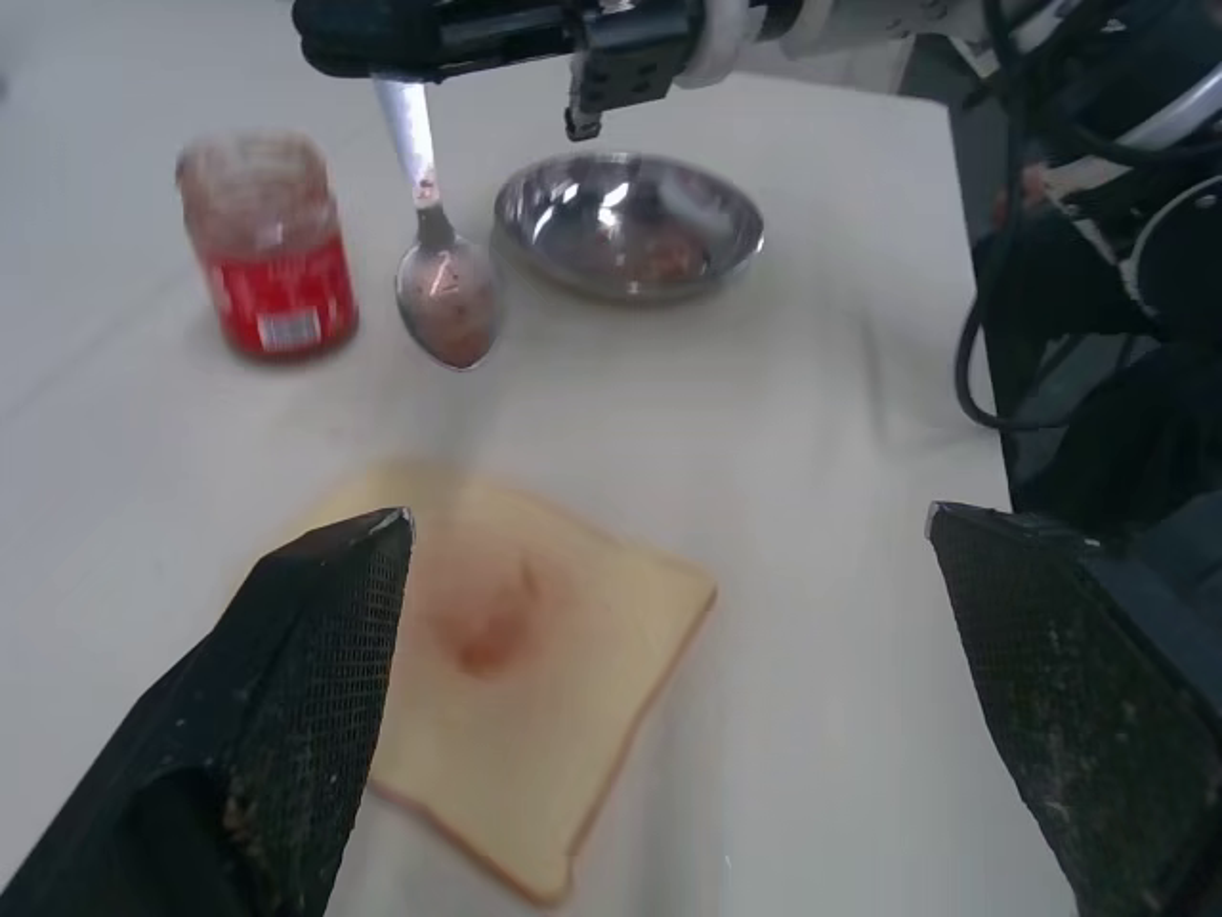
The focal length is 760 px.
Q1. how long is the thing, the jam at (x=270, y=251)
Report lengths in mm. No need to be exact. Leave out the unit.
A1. 89

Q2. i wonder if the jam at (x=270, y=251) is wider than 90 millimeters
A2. No

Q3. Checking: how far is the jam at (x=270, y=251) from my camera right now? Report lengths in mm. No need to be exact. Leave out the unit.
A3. 291

